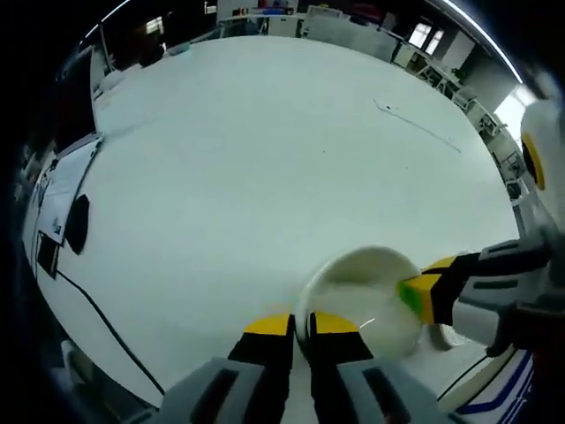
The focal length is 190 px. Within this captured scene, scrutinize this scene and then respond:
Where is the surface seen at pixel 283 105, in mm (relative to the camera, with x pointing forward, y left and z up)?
(275, 19, 211)

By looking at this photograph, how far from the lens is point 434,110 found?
0.41 m

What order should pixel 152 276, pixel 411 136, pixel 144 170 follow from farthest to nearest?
pixel 411 136 > pixel 144 170 > pixel 152 276

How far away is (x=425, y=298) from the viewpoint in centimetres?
10.8

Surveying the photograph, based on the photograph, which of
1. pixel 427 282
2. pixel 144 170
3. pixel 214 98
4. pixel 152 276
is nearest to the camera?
pixel 427 282

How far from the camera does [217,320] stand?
15.9 centimetres

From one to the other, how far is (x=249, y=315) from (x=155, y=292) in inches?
4.40

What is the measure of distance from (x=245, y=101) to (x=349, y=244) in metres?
0.29

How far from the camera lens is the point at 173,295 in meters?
0.16

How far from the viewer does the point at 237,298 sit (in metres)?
0.17

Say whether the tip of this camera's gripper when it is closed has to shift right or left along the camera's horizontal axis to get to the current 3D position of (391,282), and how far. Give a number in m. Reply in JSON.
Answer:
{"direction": "right", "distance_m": 0.086}

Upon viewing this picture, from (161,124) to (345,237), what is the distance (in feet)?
1.19

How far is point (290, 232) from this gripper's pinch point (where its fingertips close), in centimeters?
8.8

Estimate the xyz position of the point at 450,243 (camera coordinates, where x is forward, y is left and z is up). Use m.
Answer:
(0.227, -0.258, -0.027)

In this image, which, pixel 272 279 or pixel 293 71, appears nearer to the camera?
pixel 272 279

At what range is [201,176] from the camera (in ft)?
0.69

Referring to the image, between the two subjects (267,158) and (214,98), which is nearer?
(267,158)

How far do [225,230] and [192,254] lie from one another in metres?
0.05

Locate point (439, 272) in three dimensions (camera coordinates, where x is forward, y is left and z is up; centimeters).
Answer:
(11.3, -11.6, -3.7)

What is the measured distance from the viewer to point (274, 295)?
176mm

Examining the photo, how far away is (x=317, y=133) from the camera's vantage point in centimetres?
25.7

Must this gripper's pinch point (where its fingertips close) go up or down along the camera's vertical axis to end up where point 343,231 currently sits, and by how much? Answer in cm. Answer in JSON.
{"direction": "up", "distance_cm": 4.5}

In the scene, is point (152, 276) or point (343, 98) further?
point (343, 98)

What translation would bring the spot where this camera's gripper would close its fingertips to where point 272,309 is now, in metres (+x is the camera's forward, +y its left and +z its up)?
(0.047, 0.020, -0.031)

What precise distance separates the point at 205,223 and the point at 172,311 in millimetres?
106

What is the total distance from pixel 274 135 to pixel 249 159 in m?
0.06

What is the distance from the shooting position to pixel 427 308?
107 millimetres
